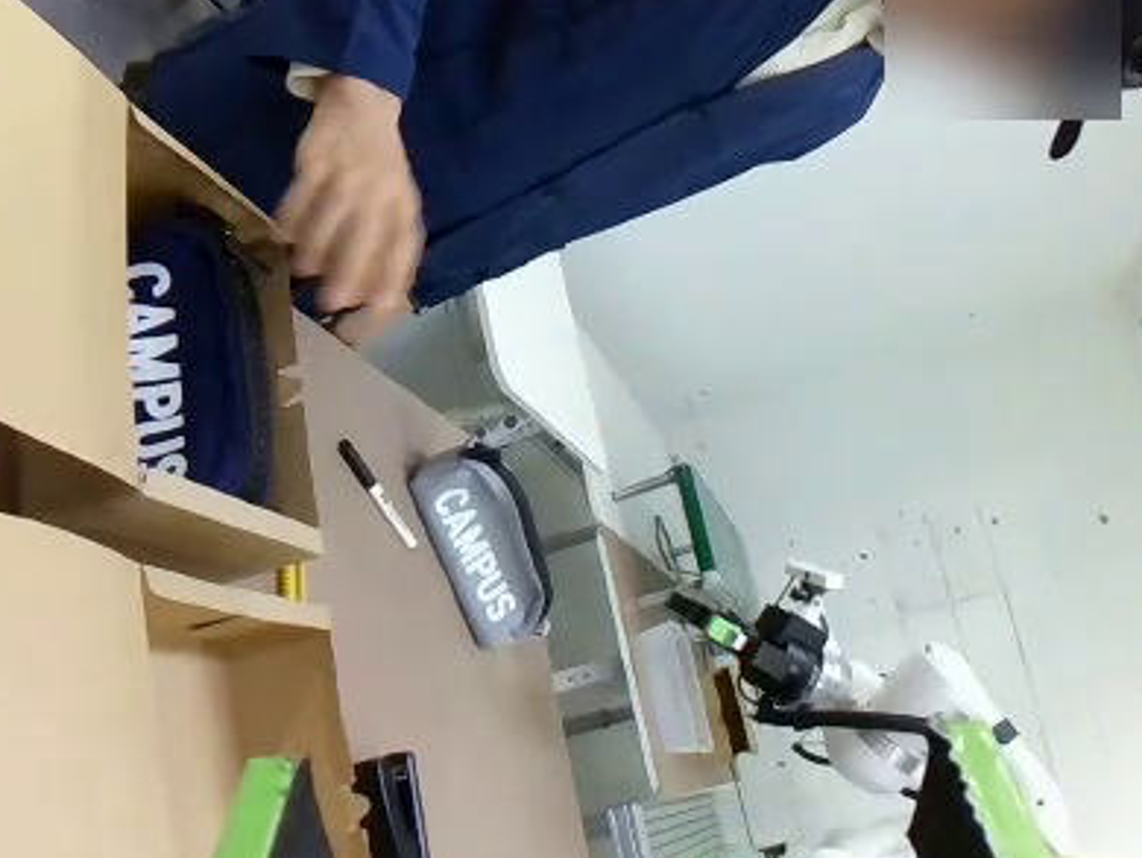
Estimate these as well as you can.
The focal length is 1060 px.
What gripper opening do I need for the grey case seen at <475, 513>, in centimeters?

10.3 cm

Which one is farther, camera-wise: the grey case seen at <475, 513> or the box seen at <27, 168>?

the grey case

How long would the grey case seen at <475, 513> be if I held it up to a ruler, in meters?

0.216 m

